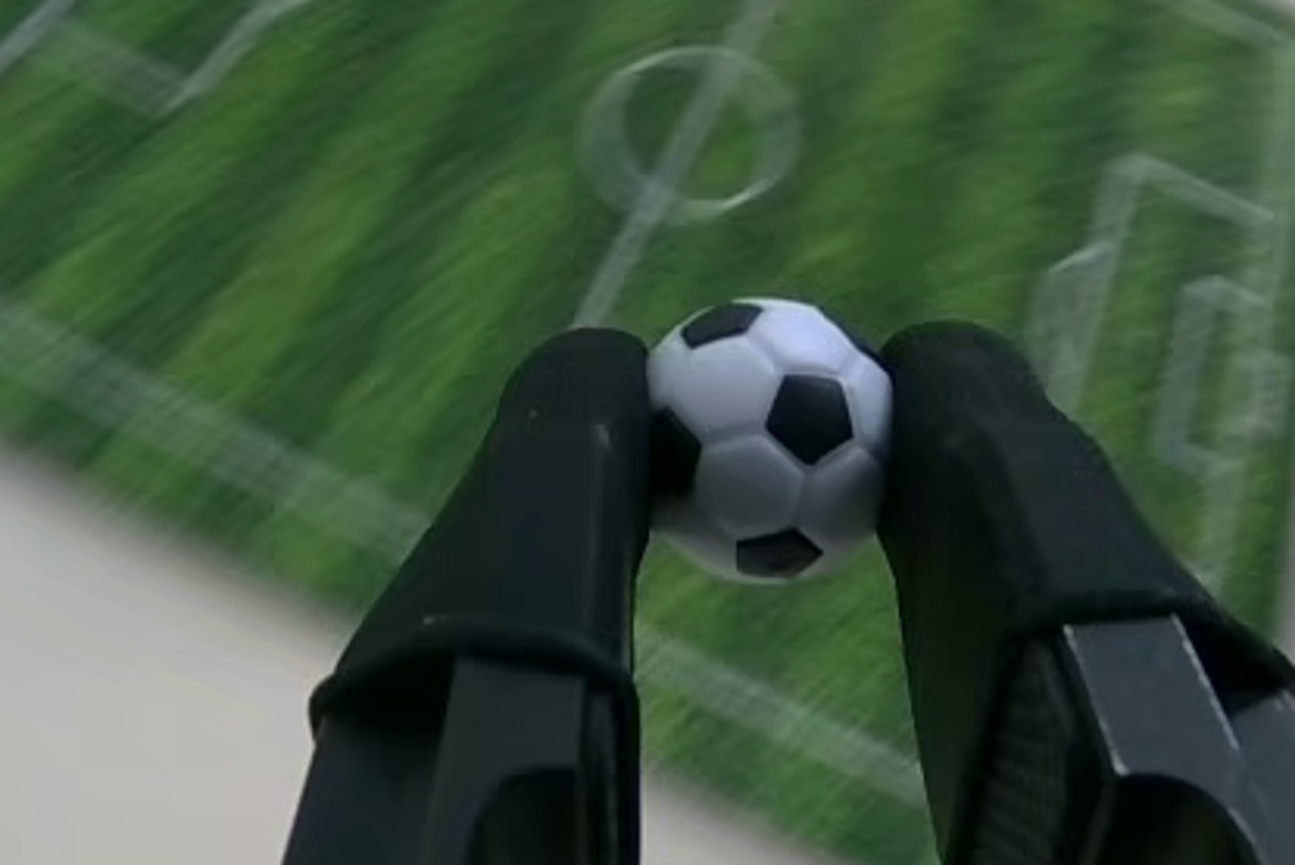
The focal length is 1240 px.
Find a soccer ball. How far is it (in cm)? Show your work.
Pixel: (769, 395)
Endpoints: (770, 301), (770, 582)
Apparent size = 582 - 301 = 281 px
Physical size ≈ 2.1 cm
Depth = focal length · physical size / apparent size = 1240 · 2.1 / 281 = 9.3 cm
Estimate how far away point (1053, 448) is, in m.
0.076
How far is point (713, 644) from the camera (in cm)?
16.8
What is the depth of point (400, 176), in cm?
19.9
